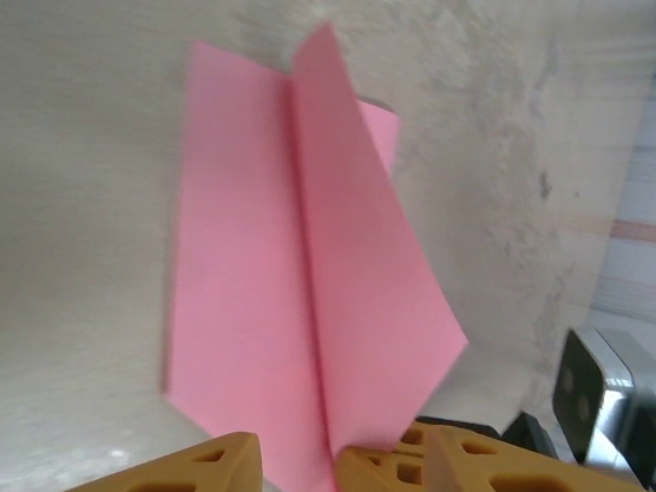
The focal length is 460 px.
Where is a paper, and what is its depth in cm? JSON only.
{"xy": [314, 330], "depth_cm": 18.5}
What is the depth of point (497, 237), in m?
0.310
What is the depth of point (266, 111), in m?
0.143
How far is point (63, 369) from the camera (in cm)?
11.4
